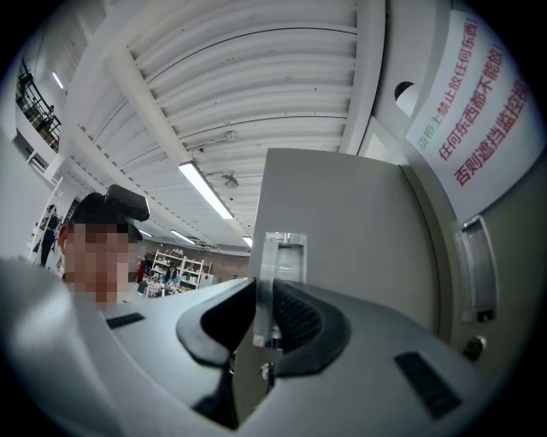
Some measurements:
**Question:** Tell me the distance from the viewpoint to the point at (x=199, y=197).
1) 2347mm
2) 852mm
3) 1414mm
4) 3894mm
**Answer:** 1) 2347mm

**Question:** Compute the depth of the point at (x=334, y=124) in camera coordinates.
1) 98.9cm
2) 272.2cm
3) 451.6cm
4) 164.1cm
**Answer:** 1) 98.9cm

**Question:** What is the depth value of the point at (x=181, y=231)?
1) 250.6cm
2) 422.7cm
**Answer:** 2) 422.7cm

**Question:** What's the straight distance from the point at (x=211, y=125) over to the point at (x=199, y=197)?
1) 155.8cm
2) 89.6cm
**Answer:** 1) 155.8cm

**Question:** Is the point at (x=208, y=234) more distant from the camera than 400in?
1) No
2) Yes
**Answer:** 1) No

